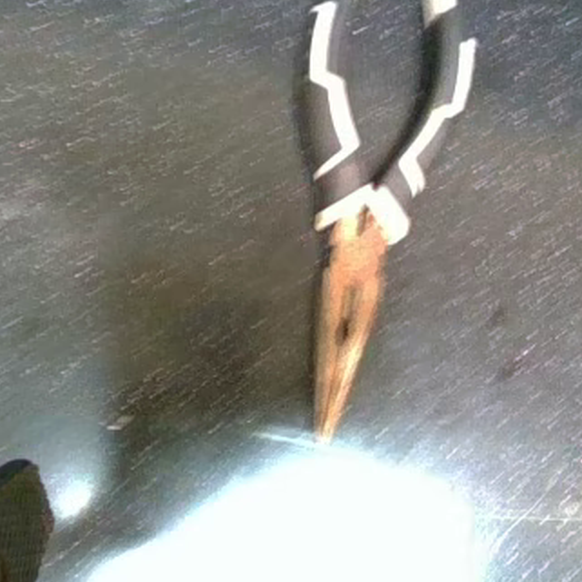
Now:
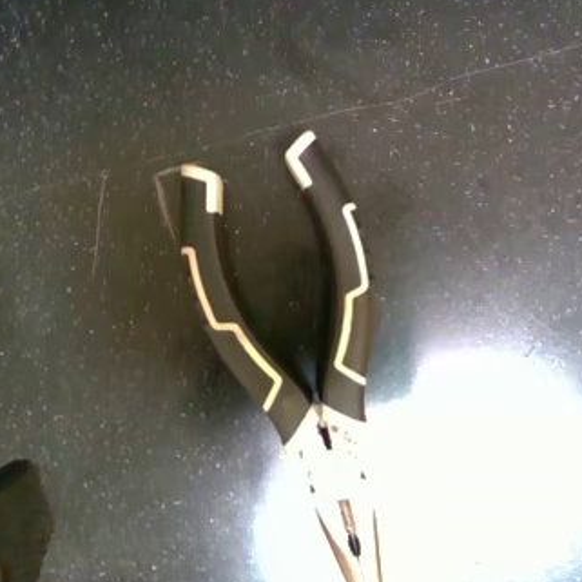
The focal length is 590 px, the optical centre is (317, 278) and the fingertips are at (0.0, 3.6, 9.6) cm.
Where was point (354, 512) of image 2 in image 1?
[356, 301]
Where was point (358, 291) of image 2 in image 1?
[449, 109]
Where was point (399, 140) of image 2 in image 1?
[514, 35]
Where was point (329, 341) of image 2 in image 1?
[405, 143]
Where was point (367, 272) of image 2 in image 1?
[463, 100]
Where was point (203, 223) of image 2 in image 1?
out of view
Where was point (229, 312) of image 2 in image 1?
[339, 68]
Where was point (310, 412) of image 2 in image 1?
[360, 191]
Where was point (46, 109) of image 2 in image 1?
out of view
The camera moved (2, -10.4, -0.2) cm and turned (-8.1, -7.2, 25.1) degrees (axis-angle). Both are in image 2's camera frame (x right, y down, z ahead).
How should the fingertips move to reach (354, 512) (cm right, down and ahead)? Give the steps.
In image 1: (356, 301)
Lens distortion: small
With the camera's turn undone = (356, 301) rotated by (8.1, 7.2, -25.1) degrees = (418, 184)
Disparity in y = 184 − 512 = -328 px
Pixels from centre = 184 − 278 = -94 px
Depth = (focal length × move down − pixels from centre × move ahead) ÷ disparity = (590 × (-10.4) − (-94) × (-0.2)) ÷ (-328) = (-6136 − 18.8) ÷ (-328) = -6154.8 ÷ (-328) = 18.8 cm
Right of the camera = (x − centre x) × depth ÷ focal length = (354 − 317) × 18.8 ÷ 590 = 1.2 cm
Down from the camera = (y − centre y) × depth ÷ focal length = (512 − 278) × 18.8 ÷ 590 = 7.5 cm
From the fingertips = (right, down, depth) − fingertips = (1.2, 7.5, 18.8) − (0.0, 3.6, 9.6) = (1.2, 3.9, 9.2) cm
Would closing now pinch that exact spot? no
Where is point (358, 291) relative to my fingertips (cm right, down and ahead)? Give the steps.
In image 1: (449, 109)
Lens distortion: small
With the camera's turn undone = (449, 109) rotated by (8.1, 7.2, -25.1) degrees = (425, -51)
Disparity in y = -51 − 291 = -342 px
Pixels from centre = -51 − 278 = -329 px
Depth = (focal length × move down − pixels from centre × move ahead) ÷ disparity = (590 × (-10.4) − (-329) × (-0.2)) ÷ (-342) = (-6136 − 65.8) ÷ (-342) = -6201.8 ÷ (-342) = 18.1 cm
Right of the camera = (x − centre x) × depth ÷ focal length = (358 − 317) × 18.1 ÷ 590 = 1.3 cm
Down from the camera = (y − centre y) × depth ÷ focal length = (291 − 278) × 18.1 ÷ 590 = 0.4 cm
From the fingertips = (right, down, depth) − fingertips = (1.3, 0.4, 18.1) − (0.0, 3.6, 9.6) = (1.3, -3.2, 8.5) cm
Would closing now pinch that exact spot? no
